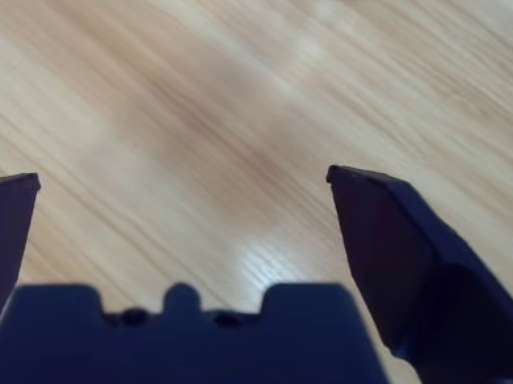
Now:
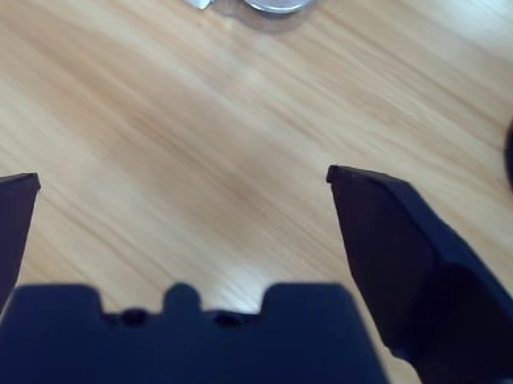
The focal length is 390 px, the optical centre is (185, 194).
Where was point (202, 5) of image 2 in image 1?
out of view
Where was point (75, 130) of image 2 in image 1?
[100, 110]
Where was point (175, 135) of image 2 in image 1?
[216, 120]
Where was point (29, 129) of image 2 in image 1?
[47, 106]
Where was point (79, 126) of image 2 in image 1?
[104, 105]
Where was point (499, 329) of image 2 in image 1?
on the gripper
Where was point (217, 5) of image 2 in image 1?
out of view
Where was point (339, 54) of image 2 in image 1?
[423, 27]
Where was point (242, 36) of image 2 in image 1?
out of view
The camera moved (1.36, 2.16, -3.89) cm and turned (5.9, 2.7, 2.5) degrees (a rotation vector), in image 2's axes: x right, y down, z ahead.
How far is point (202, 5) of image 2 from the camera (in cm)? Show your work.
Same point in image 1: out of view, so can't triangulate
Estimated depth ~ 28.5 cm
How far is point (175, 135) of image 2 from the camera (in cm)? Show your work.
Same point in image 1: (216, 120)
Lens distortion: small
With the camera's turn undone = (216, 120) rotated by (-5.9, -2.7, -2.5) degrees = (195, 160)
Shift in y = 160 - 135 = 25 px
Pixels from centre = 160 - 194 = -34 px
Depth = (focal length * move down - pixels from centre * move ahead) / shift = (390 * 2.16 - (-34) * (-3.89)) / 25 = (842.4 - 132.26) / 25 = 710.14 / 25 = 28.4 cm
